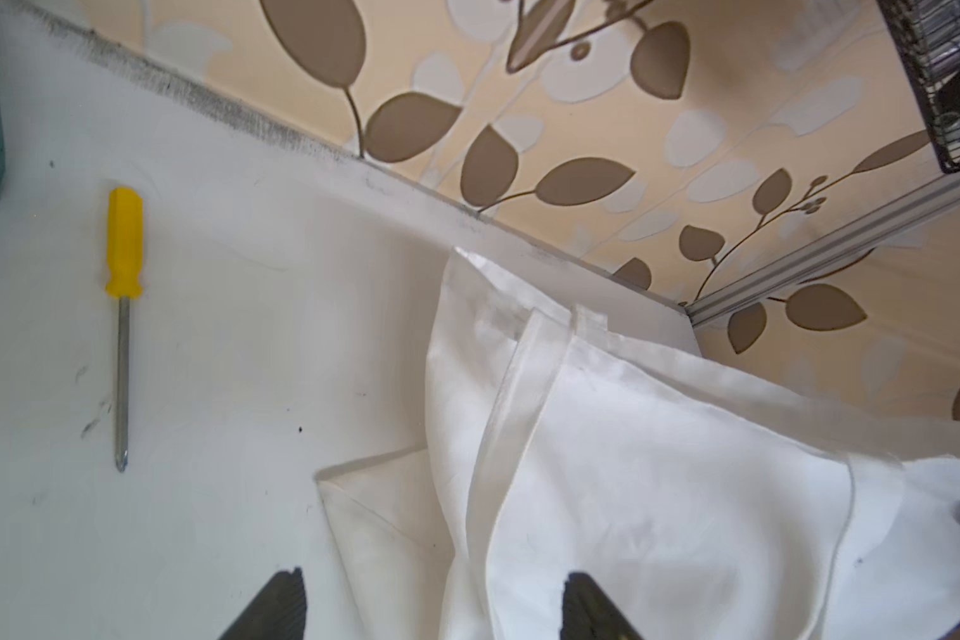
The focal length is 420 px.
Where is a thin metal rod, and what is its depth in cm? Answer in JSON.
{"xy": [125, 301], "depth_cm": 25.2}
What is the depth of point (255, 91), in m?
0.377
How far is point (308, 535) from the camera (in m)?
0.266
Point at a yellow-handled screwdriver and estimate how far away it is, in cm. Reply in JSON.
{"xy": [125, 224], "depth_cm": 25.7}
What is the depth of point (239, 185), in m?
0.333
